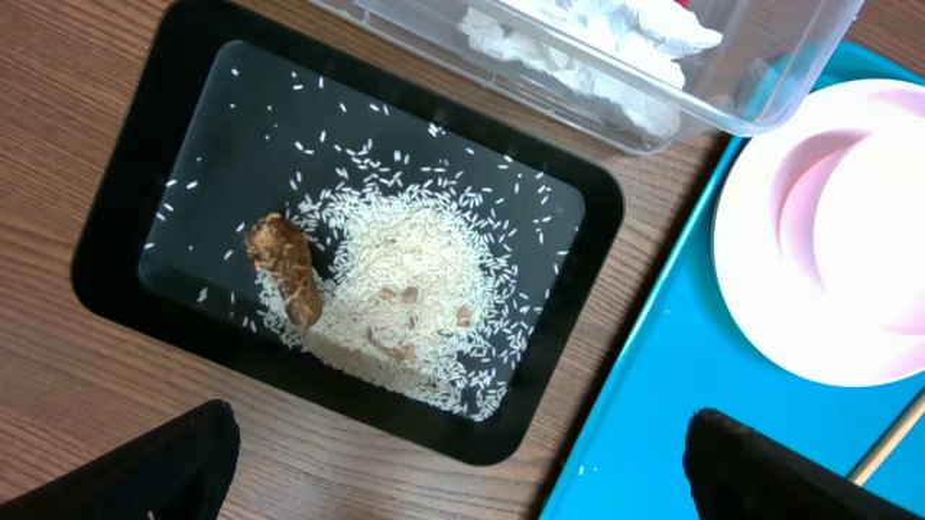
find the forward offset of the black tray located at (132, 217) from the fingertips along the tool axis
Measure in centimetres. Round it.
Approx. 19 cm.

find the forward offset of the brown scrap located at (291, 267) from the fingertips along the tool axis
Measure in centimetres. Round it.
Approx. 17 cm.

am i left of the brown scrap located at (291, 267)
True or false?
False.

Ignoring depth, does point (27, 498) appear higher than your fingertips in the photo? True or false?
False.

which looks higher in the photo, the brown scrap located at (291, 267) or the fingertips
The brown scrap located at (291, 267).

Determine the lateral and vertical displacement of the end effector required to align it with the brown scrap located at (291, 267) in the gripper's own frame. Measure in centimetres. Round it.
10 cm to the left, then 5 cm down.

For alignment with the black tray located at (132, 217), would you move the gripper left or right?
Left.

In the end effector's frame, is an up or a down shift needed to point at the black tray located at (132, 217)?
Down.

